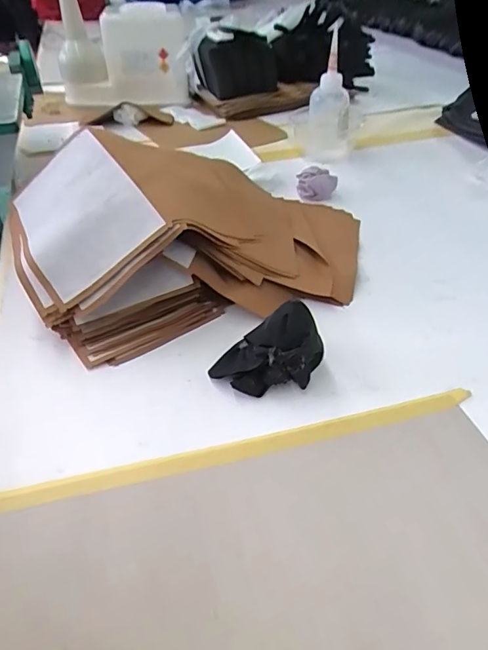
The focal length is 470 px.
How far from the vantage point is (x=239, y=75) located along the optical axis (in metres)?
0.918

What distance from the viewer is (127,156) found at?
18.83 inches

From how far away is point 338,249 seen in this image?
21.14 inches

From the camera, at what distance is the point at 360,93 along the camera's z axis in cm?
98.0

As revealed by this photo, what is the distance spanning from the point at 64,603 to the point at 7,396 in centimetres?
18.0

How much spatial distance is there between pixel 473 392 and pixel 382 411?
0.265 ft

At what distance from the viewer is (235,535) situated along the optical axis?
11.76 inches

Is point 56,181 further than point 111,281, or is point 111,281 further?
point 56,181

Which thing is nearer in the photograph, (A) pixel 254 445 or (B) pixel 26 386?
(A) pixel 254 445

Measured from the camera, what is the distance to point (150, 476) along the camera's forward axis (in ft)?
1.081

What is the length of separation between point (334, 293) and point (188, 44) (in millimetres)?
639

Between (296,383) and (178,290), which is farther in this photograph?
(178,290)

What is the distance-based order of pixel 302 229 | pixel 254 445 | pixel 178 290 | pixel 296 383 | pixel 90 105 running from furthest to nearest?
pixel 90 105 > pixel 302 229 > pixel 178 290 > pixel 296 383 > pixel 254 445

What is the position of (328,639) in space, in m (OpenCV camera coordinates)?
(0.046, 0.170, 0.256)

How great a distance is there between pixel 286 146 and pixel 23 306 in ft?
1.697

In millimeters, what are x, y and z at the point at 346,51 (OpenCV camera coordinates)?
(197, -525, 907)

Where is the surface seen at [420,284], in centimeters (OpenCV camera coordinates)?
(18.6, -4.3, 50.1)

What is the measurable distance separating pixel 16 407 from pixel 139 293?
0.138m

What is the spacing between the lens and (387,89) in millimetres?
1042

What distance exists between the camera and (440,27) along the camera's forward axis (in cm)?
127.5

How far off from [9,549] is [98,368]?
157 mm

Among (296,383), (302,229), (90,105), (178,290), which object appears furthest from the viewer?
(90,105)

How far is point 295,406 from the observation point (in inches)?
15.05
